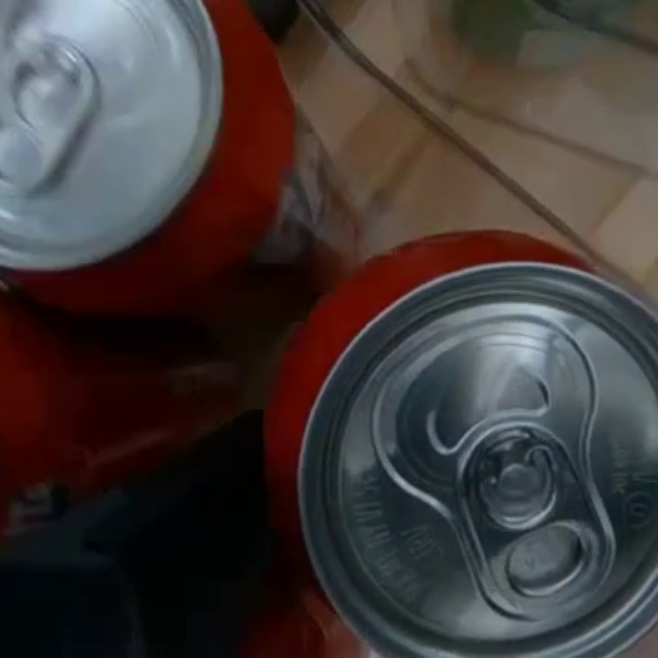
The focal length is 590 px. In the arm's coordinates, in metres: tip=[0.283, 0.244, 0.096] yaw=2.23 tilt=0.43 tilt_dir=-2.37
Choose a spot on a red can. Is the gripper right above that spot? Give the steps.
Red can: at (496, 439)
Where the gripper would land: (453, 438)
Offset right in the image: about 0.004 m
Offset up in the image: about 0.003 m
Image right, in the arm's axes = (cos(yaw), sin(yaw)) = (cos(2.23), sin(2.23)) = (-0.612, 0.790)
Image up, in the arm's axes = (-sin(yaw), cos(yaw)) = (-0.790, -0.612)
Move = offset right * image right + offset up * image up = 0.004 * (-0.612, 0.790) + 0.003 * (-0.790, -0.612) = (-0.005, 0.001) m
Target = tip + move = (0.283, 0.244) + (-0.005, 0.001) = (0.278, 0.245) m
Length of the move = sqrt((-0.005)^2 + 0.001^2) = 0.005 m
Lined up (within 0.02 m)? 0.005 < 0.02, so yes
